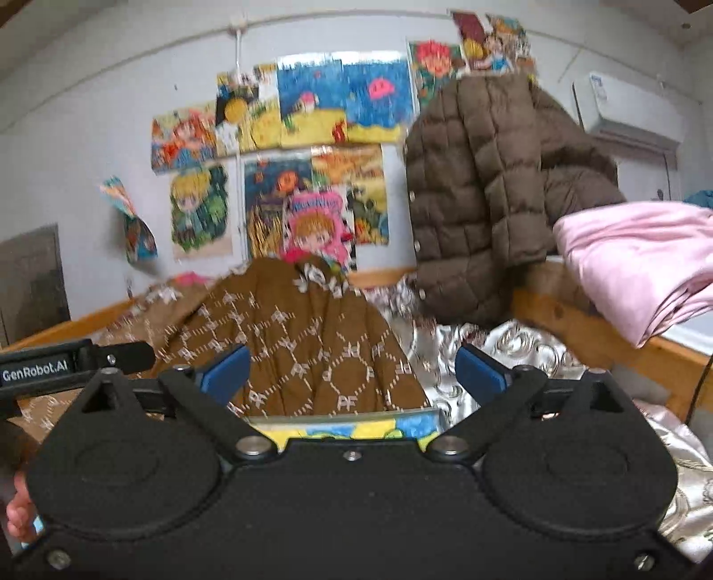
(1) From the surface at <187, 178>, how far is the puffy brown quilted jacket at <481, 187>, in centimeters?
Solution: 100.3 centimeters
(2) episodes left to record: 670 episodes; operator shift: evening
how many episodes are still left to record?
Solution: 670 episodes
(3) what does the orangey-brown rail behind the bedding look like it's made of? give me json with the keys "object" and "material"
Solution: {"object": "rail", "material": "wood"}
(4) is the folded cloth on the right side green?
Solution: no, it's pink
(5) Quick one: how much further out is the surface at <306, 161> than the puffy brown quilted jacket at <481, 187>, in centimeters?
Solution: 43.8 centimeters
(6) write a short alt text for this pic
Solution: robot gripper facing a bedroom wall of colorful pictures
